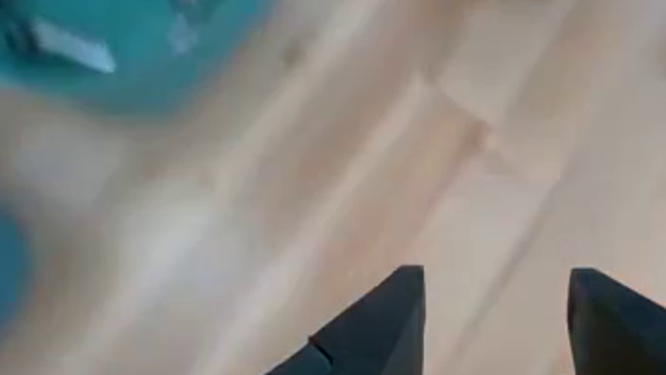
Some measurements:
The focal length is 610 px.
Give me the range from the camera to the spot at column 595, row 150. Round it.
29 cm.
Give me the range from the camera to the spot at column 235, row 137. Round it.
30 cm.
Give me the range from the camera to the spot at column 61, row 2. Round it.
32 cm.
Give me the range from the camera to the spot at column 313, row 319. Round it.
28 cm.
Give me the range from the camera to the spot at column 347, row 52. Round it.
31 cm.
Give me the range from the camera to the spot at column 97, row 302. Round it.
29 cm.
